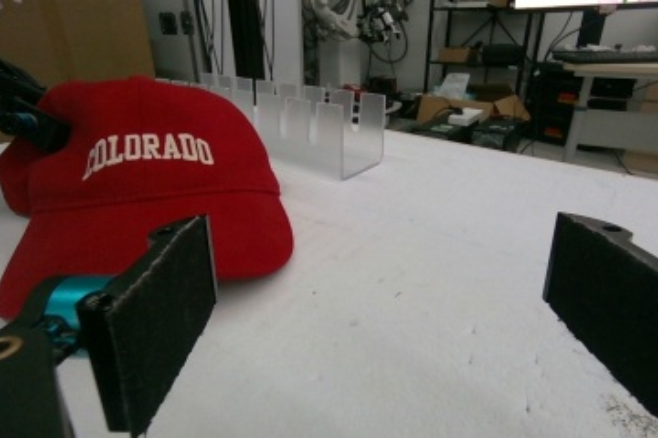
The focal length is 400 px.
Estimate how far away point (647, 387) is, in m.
0.070
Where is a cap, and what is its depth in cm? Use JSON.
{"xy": [143, 172], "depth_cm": 23.7}
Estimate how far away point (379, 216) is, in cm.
29.3
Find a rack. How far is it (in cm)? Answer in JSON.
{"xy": [317, 125], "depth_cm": 34.7}
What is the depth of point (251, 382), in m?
0.162
